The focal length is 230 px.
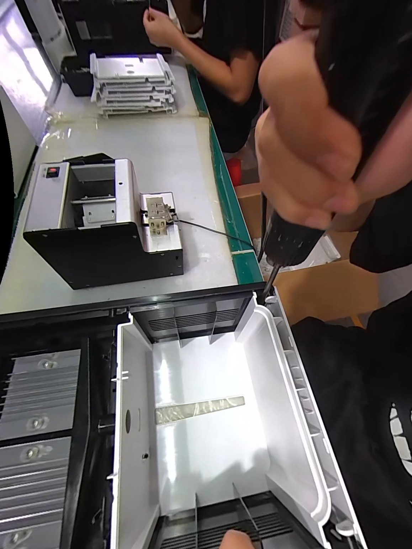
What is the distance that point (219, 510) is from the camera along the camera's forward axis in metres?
0.245

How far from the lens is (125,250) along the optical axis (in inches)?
12.47

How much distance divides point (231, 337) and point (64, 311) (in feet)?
0.722

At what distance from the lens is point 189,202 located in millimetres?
489

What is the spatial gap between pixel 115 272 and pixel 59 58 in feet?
2.673

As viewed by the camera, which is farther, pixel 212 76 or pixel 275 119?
pixel 212 76

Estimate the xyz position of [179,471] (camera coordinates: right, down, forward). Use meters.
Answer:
(-0.031, 0.225, 0.264)

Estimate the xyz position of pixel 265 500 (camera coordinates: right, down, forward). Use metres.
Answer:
(0.064, 0.243, 0.248)

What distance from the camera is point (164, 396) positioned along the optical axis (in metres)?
0.304

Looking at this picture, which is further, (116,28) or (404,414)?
(116,28)

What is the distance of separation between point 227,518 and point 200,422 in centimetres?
9.1

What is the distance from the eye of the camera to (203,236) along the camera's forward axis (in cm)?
44.4

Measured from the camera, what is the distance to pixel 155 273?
1.264 feet

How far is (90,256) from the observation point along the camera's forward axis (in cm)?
31.4

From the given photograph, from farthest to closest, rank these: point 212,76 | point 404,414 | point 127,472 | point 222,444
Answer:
point 212,76 > point 222,444 > point 127,472 > point 404,414

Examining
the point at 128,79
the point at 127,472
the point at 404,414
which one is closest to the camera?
the point at 404,414

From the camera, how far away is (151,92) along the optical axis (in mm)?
610

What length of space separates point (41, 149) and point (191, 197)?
0.410 metres

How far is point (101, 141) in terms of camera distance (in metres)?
0.582

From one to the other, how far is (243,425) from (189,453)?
2.85 inches

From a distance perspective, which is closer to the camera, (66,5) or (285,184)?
(285,184)

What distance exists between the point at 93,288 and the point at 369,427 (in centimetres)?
43.3

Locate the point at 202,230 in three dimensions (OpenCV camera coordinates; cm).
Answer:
(-0.7, -8.6, 45.0)
